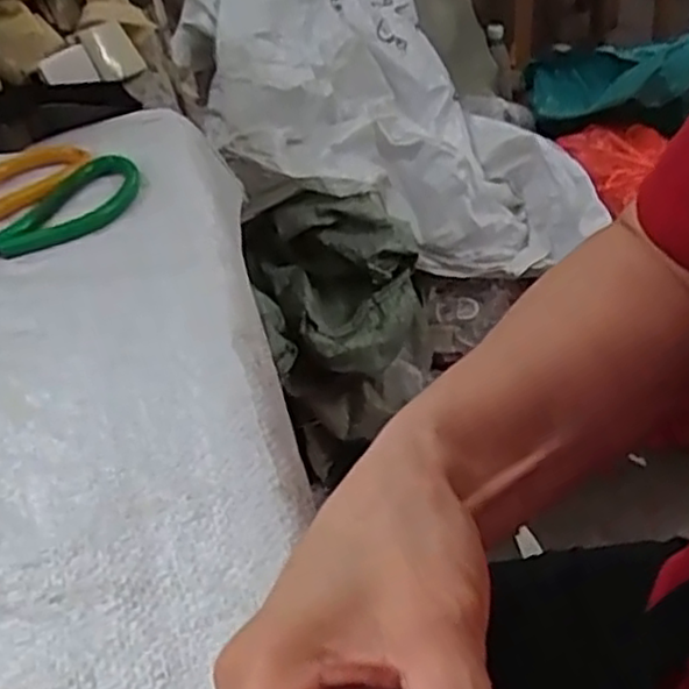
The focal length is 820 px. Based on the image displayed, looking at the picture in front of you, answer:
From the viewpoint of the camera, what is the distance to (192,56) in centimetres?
115.0

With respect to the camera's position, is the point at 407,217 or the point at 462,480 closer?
the point at 462,480

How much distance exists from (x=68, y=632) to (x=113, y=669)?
24 millimetres

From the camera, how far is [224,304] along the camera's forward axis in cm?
43.1

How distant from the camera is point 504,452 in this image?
0.265 metres

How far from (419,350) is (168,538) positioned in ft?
2.906

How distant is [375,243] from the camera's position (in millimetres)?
1011

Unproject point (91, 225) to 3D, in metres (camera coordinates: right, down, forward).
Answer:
(-0.145, -0.069, 0.485)

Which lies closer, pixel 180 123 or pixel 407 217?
pixel 180 123

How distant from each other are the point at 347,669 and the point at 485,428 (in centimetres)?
9.5

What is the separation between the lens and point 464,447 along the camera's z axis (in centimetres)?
25.3

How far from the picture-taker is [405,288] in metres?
1.062

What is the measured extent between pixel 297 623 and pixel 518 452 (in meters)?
0.104

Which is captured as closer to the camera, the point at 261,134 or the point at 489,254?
the point at 261,134

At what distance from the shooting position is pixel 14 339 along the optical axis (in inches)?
16.50

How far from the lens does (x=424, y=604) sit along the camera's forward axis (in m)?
0.192

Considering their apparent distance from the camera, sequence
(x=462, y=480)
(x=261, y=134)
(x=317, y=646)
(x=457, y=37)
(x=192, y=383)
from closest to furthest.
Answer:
(x=317, y=646), (x=462, y=480), (x=192, y=383), (x=261, y=134), (x=457, y=37)

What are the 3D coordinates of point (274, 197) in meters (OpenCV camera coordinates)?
(-0.087, -0.185, 1.037)

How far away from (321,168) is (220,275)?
579 millimetres

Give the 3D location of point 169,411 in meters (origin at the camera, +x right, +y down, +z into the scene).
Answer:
(-0.076, 0.029, 0.368)

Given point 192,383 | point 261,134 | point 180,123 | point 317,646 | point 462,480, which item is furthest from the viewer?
point 261,134

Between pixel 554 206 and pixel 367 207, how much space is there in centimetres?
32.6

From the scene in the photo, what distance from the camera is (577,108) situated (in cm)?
128.6
